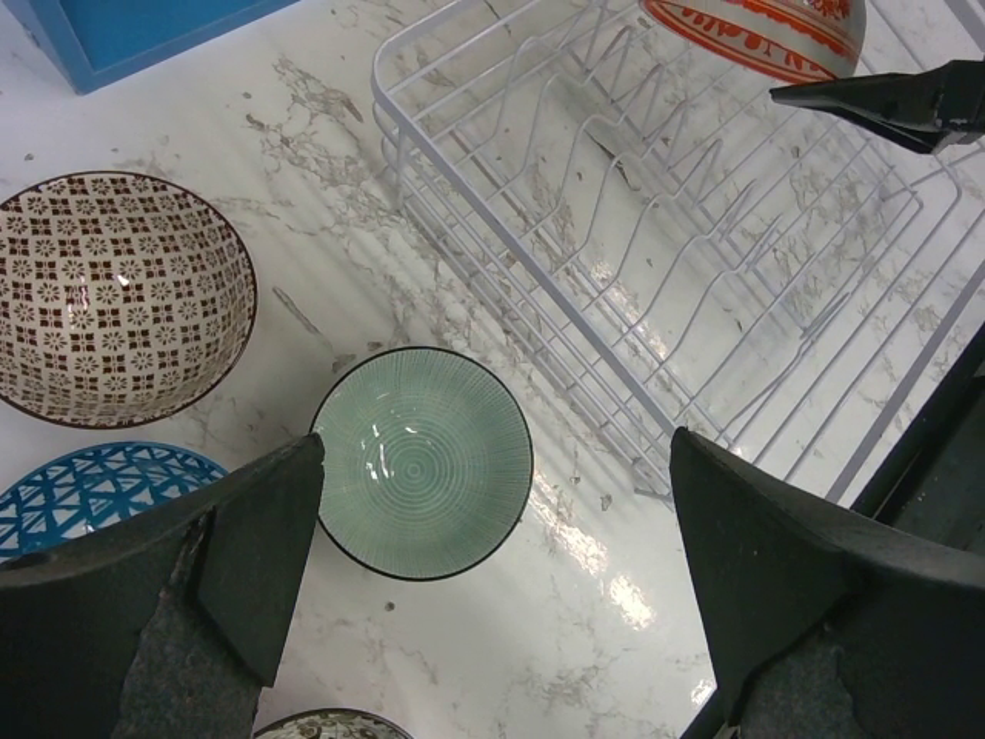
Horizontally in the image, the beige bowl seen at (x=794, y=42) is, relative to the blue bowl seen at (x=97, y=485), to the right.
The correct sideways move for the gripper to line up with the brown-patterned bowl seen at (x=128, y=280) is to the left.
